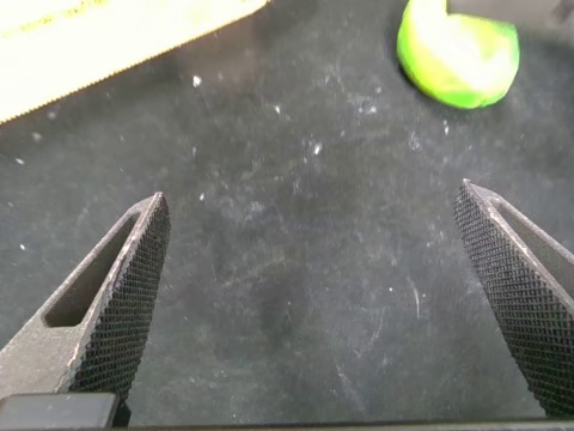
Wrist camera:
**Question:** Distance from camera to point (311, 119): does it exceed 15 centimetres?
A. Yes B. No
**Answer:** A. Yes

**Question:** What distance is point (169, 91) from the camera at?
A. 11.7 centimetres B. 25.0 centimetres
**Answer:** B. 25.0 centimetres

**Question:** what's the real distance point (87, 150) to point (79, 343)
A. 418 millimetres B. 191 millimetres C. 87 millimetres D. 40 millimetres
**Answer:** B. 191 millimetres

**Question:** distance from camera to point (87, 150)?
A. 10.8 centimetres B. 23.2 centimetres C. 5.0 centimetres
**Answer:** B. 23.2 centimetres

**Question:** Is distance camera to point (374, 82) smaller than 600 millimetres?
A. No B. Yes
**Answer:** B. Yes

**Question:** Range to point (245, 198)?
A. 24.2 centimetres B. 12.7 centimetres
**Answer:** A. 24.2 centimetres

